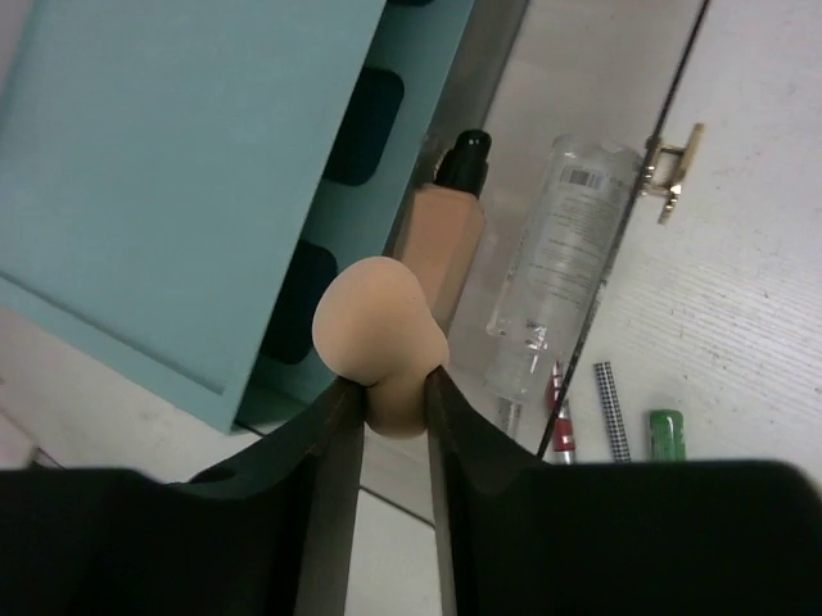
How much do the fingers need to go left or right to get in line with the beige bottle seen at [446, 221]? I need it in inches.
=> 0.8 inches to the right
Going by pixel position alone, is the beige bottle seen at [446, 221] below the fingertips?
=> no
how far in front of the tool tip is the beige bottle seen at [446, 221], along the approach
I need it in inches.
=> 3.7 inches
